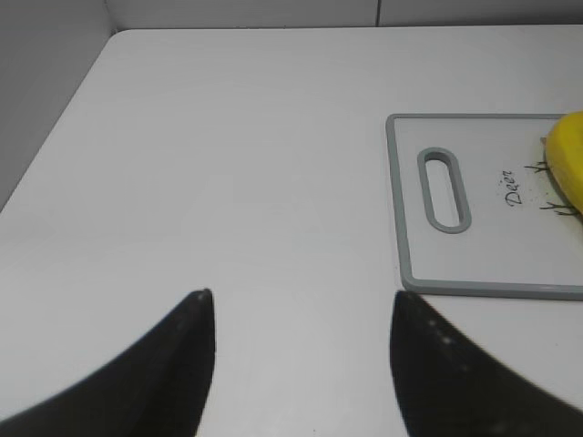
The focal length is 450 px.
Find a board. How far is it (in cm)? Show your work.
Position in the image: (483, 247)
Opposite edges: (393, 207), (573, 207)
Size in the image = 573 - 393 = 180 px
Real size ≈ 15.9 cm
Depth = focal length · real size / size in the image = 450 · 15.9 / 180 = 39.8 cm
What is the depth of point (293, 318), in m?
0.36
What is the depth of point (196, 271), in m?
0.39
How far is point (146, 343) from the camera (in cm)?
8.9
